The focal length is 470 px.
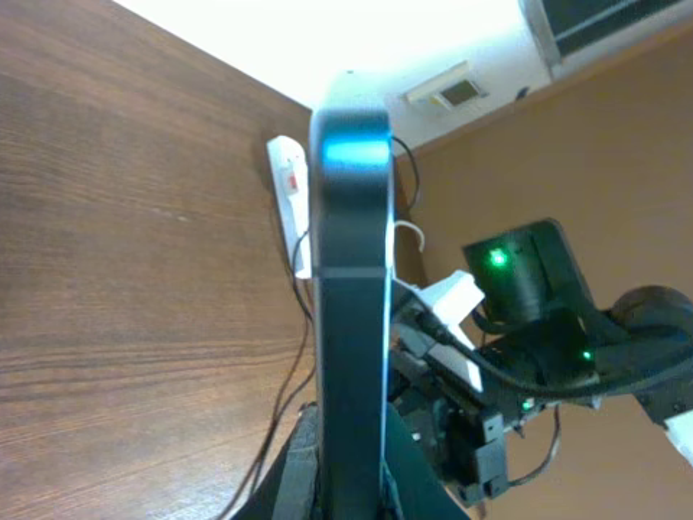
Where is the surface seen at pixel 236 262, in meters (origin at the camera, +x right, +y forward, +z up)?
(-0.131, 0.559, -0.003)

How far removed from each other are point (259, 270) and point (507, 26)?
0.536 metres

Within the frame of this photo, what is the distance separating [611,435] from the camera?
2.642 ft

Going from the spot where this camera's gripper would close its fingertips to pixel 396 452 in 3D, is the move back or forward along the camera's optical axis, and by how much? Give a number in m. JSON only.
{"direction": "back", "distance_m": 0.025}

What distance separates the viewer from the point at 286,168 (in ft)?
2.141

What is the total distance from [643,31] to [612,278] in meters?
0.446

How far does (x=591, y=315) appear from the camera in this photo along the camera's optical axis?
295 mm

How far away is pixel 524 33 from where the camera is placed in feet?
2.448

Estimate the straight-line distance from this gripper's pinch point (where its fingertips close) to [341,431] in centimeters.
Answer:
3.4

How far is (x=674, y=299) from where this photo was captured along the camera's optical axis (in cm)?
29.0

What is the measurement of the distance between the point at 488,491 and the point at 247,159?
50.4cm

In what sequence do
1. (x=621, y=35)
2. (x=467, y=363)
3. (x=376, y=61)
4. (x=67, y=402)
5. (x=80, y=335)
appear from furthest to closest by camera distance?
(x=621, y=35) → (x=376, y=61) → (x=80, y=335) → (x=67, y=402) → (x=467, y=363)

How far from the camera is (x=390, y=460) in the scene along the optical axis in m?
0.068

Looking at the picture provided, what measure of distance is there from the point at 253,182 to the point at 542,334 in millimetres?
438

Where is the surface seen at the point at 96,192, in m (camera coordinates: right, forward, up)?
(-0.230, 0.433, 0.062)

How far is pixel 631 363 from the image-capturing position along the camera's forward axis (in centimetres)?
27.1

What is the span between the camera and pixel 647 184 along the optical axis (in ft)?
2.621

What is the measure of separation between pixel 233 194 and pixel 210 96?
0.136 meters

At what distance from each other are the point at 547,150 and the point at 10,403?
2.974ft

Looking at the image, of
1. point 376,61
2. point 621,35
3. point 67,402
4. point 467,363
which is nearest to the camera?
point 467,363

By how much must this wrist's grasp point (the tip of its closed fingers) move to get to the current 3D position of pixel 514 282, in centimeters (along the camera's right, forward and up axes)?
(11.1, 21.3, 1.9)

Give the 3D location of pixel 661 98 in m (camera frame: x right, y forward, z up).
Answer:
(0.548, 0.797, 0.280)

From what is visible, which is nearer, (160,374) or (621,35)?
(160,374)

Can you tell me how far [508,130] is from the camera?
0.954 metres

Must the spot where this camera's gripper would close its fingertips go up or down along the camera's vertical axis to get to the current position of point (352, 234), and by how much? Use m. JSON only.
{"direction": "up", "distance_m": 0.037}

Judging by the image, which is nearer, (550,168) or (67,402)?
(67,402)

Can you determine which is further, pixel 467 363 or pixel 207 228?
pixel 207 228
